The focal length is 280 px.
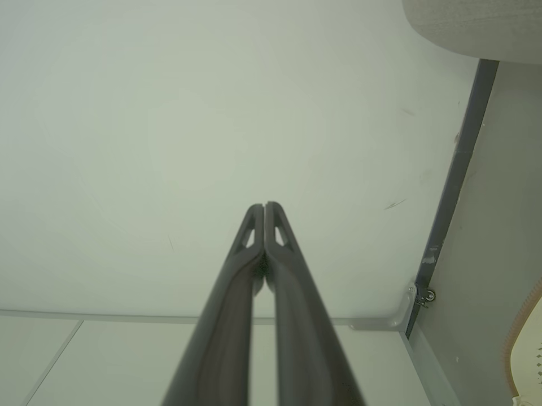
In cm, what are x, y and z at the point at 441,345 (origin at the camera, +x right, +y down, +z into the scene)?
(54.4, 45.6, 92.1)

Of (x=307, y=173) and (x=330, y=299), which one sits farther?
(x=330, y=299)

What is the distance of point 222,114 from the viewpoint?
0.694 m

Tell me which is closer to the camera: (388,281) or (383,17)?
(383,17)

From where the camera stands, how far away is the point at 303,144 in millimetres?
743

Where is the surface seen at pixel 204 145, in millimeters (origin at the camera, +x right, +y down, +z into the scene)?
(-177, -154, 731)

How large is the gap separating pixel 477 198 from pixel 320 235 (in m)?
0.419

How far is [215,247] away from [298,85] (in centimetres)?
54.6

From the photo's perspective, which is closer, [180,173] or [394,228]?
[180,173]

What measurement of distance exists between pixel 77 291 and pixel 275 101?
982 mm

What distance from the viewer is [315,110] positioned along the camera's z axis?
700 mm

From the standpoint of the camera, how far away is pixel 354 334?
3.375 ft

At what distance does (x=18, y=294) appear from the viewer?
3.216 feet

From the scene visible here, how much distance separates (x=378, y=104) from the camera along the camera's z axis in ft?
2.297

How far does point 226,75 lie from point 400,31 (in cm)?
39.8

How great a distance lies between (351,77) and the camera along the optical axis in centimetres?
66.6

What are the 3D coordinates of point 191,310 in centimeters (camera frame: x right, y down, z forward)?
(-30.5, 40.9, 104.2)

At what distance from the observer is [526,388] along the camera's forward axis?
44.4 cm

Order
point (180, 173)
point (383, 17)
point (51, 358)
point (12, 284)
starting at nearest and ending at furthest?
point (383, 17) < point (180, 173) < point (51, 358) < point (12, 284)

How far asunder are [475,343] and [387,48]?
0.785 metres

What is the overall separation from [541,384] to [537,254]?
255mm

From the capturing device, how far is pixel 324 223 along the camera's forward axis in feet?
2.860

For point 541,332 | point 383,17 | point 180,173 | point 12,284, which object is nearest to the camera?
point 541,332
